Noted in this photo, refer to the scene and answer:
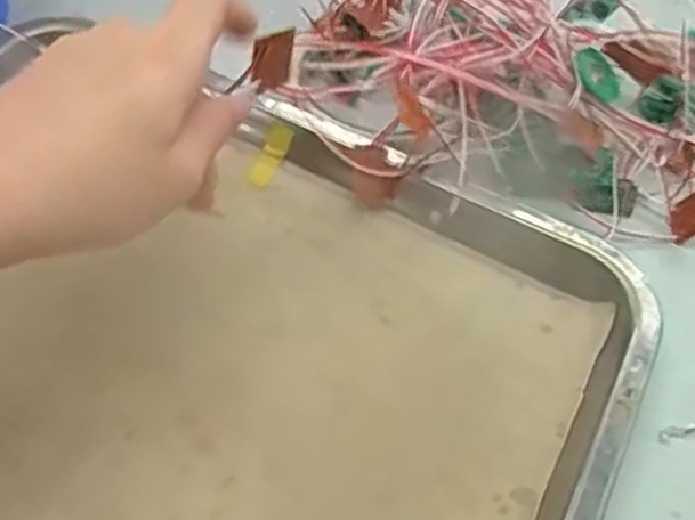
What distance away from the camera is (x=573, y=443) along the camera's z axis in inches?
13.98

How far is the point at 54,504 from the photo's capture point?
0.329m

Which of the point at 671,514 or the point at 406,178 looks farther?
the point at 406,178

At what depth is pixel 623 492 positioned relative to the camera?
1.161 feet

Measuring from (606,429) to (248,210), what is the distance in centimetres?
18.2

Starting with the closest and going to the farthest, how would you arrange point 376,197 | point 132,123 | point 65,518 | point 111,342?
1. point 132,123
2. point 65,518
3. point 111,342
4. point 376,197

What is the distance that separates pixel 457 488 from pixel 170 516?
0.109m

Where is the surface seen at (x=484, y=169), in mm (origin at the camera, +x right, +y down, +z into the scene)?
(65, -44, 421)

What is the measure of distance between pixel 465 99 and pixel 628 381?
0.487 ft

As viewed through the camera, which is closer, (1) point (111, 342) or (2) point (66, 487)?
(2) point (66, 487)

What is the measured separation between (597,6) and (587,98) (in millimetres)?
56

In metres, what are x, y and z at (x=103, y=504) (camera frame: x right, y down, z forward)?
(-0.092, 0.091, 0.330)

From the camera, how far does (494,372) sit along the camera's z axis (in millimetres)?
376

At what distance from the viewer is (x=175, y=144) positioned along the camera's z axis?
285 mm

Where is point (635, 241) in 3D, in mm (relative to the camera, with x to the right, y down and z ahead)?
(138, -10, 433)

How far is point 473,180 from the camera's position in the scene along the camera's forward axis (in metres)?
0.419

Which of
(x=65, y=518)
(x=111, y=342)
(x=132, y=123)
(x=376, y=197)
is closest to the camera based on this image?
(x=132, y=123)

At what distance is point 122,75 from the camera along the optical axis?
26.3 cm

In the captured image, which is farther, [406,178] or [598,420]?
[406,178]

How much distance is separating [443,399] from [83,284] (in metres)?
0.161

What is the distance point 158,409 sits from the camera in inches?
13.91

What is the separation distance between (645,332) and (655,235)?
0.256 ft

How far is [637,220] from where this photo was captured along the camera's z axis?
1.441 feet
